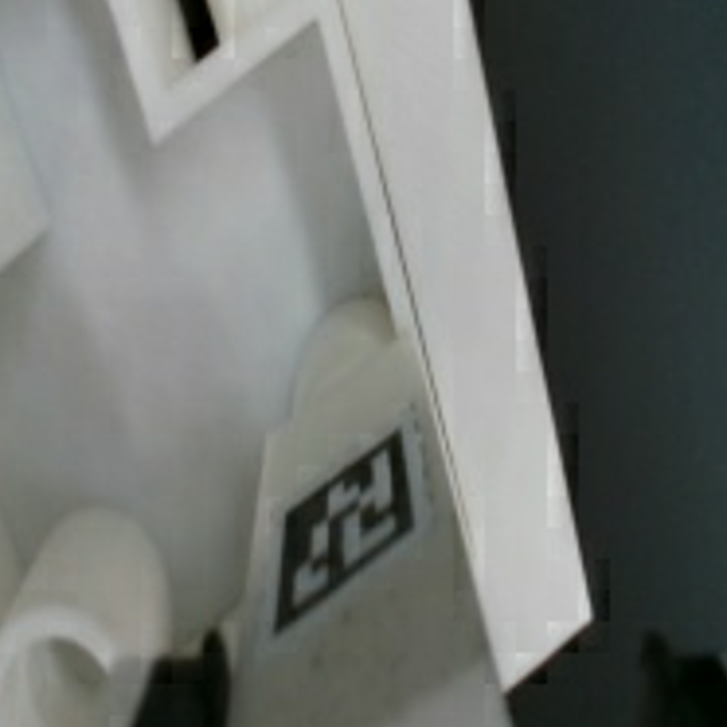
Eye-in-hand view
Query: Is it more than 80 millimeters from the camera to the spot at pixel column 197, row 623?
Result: yep
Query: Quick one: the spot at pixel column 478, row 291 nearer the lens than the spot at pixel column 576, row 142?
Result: yep
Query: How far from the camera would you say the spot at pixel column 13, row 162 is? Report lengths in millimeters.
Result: 130 millimeters
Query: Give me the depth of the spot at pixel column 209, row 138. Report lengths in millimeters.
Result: 137 millimeters
